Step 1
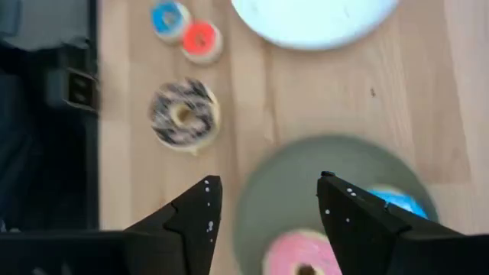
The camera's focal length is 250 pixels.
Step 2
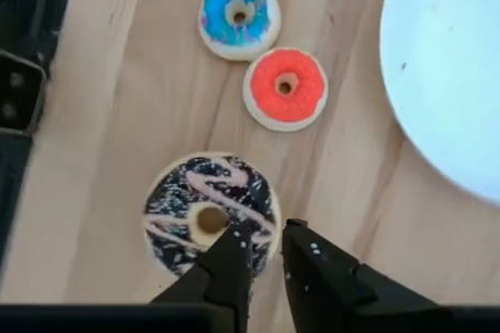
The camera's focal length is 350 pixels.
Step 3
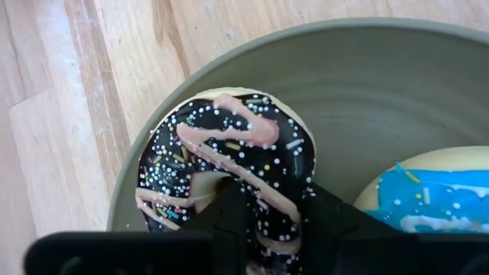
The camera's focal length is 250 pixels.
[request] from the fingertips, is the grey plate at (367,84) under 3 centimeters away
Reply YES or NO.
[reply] NO
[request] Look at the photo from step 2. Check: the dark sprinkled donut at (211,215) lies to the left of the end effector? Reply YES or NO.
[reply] YES
